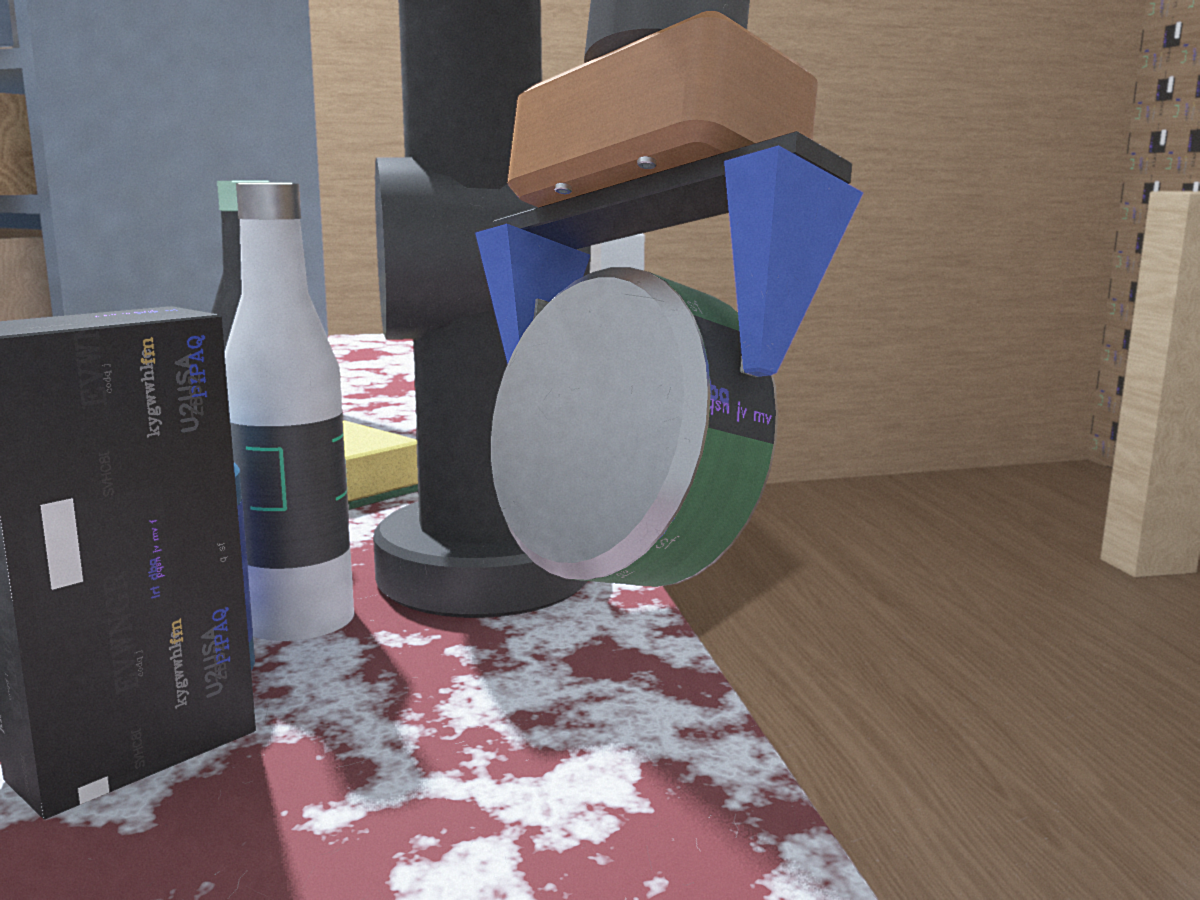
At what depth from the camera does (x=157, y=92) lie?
84.5cm

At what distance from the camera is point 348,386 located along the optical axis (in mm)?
1205

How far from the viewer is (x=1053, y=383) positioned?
415.3 cm

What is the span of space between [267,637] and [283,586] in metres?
0.031

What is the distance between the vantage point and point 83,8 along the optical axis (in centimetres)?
77.9

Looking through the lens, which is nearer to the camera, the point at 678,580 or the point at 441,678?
the point at 678,580

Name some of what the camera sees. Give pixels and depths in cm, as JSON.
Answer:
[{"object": "can", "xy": [631, 432], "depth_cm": 26.4}, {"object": "bottle", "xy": [287, 429], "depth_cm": 52.1}]

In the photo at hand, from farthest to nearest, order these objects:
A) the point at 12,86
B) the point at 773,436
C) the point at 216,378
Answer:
the point at 12,86, the point at 216,378, the point at 773,436

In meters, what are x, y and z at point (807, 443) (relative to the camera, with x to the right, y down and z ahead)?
(0.773, -0.024, 3.921)

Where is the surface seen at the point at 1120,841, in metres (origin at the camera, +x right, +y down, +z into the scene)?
(0.897, 0.675, 1.814)

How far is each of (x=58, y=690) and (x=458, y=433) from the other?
244mm

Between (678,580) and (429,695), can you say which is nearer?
(678,580)

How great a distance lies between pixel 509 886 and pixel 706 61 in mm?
272

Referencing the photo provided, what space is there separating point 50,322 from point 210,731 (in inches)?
7.01

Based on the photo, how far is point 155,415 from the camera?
1.311 feet

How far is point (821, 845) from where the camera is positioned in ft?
1.260

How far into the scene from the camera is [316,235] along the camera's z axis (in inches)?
40.35

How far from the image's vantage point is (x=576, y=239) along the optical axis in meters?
0.328
